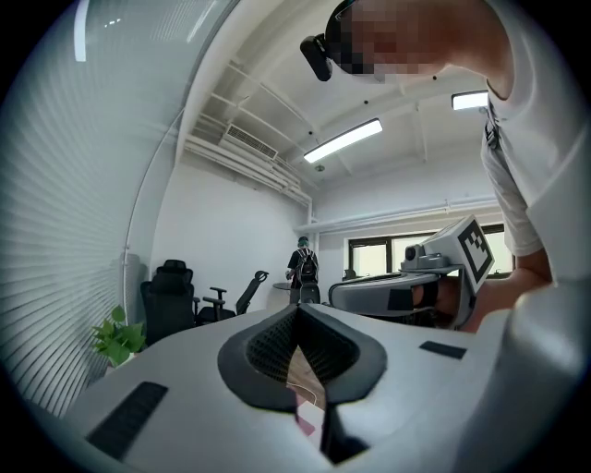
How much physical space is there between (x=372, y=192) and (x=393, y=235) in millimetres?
966

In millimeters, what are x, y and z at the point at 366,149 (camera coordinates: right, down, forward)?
(1331, -1605, 2237)

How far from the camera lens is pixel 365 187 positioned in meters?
2.741

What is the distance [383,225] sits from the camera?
2.430m

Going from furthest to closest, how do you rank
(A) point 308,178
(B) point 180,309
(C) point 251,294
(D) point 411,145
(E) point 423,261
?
(A) point 308,178 → (D) point 411,145 → (C) point 251,294 → (B) point 180,309 → (E) point 423,261

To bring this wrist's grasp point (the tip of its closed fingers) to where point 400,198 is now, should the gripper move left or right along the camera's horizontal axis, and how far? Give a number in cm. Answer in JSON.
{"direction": "right", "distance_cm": 194.7}

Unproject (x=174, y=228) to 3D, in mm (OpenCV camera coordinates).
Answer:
(-1775, -67, 1627)

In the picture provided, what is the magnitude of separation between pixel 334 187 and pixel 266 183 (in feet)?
5.517

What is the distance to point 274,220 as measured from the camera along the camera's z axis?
3.041 metres

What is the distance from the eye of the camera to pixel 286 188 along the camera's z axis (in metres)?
2.824

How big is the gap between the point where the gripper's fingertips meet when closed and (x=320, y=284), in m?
3.304

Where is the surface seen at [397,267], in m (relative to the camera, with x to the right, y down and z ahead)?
(1.981, 0.671, 2.317)

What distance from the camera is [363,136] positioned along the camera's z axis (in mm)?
1456

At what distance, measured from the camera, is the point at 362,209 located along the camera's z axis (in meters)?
2.707

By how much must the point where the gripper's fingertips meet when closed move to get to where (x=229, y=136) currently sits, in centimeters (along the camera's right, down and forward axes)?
(-96.8, -145.1, 152.8)

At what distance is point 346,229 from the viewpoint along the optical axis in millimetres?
3034

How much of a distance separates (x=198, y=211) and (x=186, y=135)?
1.141 m

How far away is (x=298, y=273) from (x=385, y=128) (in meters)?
2.795

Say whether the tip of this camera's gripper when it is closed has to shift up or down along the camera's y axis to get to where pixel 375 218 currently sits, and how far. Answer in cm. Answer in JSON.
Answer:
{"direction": "up", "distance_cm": 30.1}

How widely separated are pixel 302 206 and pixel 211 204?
7.772 feet

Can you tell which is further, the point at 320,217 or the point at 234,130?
the point at 320,217

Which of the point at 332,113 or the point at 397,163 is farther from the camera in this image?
the point at 397,163

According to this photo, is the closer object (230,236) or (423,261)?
(423,261)

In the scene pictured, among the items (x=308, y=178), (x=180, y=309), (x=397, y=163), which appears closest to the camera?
(x=180, y=309)

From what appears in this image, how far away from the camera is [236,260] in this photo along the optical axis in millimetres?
2318

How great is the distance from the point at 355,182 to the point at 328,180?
2.352 feet

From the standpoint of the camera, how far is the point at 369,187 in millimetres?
2669
